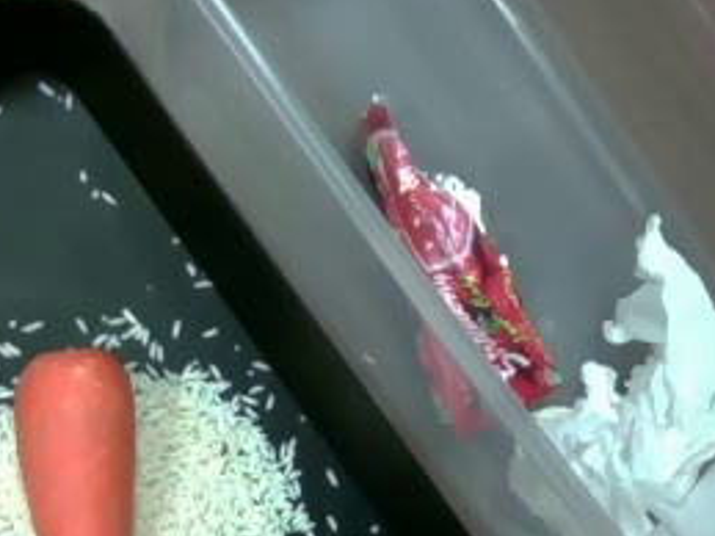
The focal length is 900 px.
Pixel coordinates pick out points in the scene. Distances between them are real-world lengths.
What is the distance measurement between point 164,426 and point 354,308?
8.1 centimetres

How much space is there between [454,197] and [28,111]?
164 mm

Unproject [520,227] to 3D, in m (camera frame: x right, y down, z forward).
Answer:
(0.072, -0.017, 0.396)

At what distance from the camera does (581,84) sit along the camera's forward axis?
41.7 cm

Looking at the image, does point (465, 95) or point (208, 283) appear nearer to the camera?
point (208, 283)

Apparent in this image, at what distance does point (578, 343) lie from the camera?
38.8 cm

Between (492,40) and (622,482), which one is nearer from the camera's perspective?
(622,482)

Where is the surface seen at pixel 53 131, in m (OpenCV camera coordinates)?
(-0.110, -0.049, 0.339)

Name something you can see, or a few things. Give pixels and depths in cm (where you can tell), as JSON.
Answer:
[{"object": "crumpled white tissue", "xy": [661, 382], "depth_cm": 33.2}, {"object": "black tray", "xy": [354, 454], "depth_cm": 33.1}, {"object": "red-and-white wrapper", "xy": [454, 272]}]

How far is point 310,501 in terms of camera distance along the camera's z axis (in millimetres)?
330

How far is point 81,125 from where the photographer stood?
343mm

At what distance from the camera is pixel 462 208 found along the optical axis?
0.370 meters

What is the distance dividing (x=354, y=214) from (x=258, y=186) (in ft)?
0.254

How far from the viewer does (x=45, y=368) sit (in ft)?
0.924

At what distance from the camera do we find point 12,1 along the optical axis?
0.309 metres

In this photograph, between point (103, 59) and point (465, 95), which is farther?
point (465, 95)

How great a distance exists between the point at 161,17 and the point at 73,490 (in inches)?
6.09

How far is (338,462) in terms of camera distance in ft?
1.107
